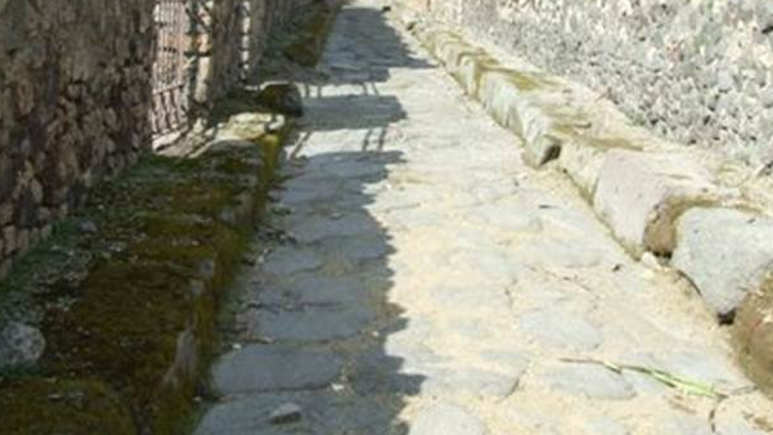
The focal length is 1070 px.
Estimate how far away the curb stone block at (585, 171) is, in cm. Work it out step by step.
Endpoints: (606, 148), (590, 203)
Physical size ~ 34.3 cm
Size in the image = sqrt((606 - 590)**2 + (203 - 148)**2) = 57 px
Depth = focal length * physical size / size in the image = 1070 * 34.3 / 57 = 643.9 cm
